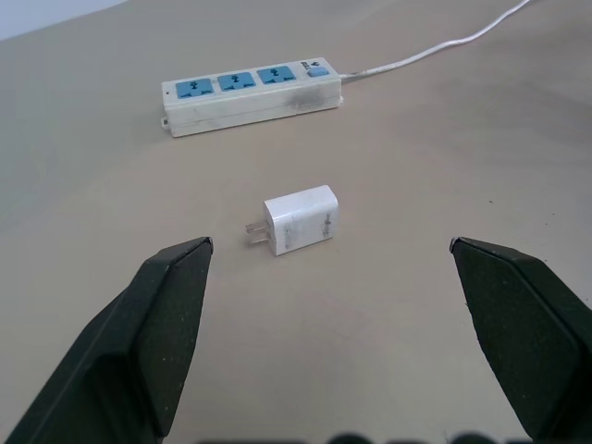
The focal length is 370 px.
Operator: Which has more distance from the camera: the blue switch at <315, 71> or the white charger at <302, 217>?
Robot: blue switch
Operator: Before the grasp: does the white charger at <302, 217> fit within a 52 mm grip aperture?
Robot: yes
